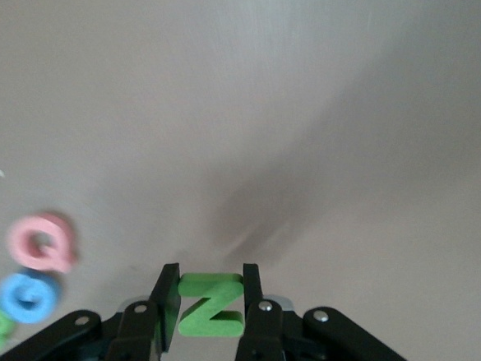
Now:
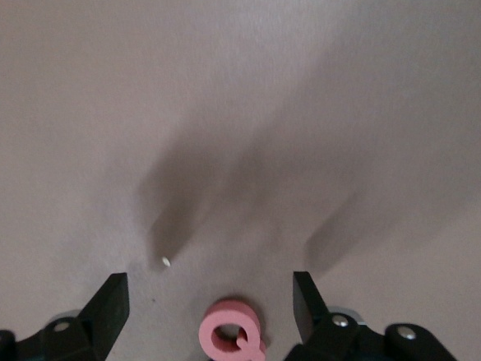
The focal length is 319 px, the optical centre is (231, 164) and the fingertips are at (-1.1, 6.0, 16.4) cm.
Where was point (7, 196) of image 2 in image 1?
out of view
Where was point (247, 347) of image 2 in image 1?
[54, 255]
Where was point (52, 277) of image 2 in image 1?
out of view
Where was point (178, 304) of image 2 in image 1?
out of view
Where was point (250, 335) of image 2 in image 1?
[59, 245]
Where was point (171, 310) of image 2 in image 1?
out of view
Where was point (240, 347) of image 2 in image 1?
[48, 254]
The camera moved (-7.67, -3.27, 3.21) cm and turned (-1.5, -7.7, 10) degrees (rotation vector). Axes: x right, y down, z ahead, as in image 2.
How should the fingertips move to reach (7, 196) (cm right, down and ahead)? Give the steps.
Same point in image 1: out of view, so can't triangulate
Estimated depth ≈ 16.9 cm
Right of the camera = (x - centre x) · depth / focal length = (7 - 231) · 16.9 / 319 = -11.9 cm
Down from the camera = (y - centre y) · depth / focal length = (196 - 164) · 16.9 / 319 = 1.7 cm
Offset = (right, down, depth) - fingertips = (-11.9, 1.7, 16.9) - (-1.1, 6.0, 16.4) = (-10.8, -4.3, 0.5) cm
Between the fingers? no
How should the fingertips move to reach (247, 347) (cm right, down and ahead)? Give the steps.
Same point in image 1: (54, 255)
Lens distortion: small
Without the rotation = (54, 255) rotated by (1.5, 7.7, -10) degrees = (124, 265)
Shift in x = 124 - 247 = -123 px
Pixels from centre = 124 - 231 = -107 px
Depth = (focal length · move right - pixels from centre · move ahead) / shift = (319 · (-7.67) - (-107) · 3.21) / (-123) = (-2446.73 - (-343.47)) / (-123) = -2103.26 / (-123) = 17.1 cm
Right of the camera = (x - centre x) · depth / focal length = (247 - 231) · 17.1 / 319 = 0.9 cm
Down from the camera = (y - centre y) · depth / focal length = (347 - 164) · 17.1 / 319 = 9.8 cm
Offset = (right, down, depth) - fingertips = (0.9, 9.8, 17.1) - (-1.1, 6.0, 16.4) = (2.0, 3.8, 0.7) cm
Between the fingers? no
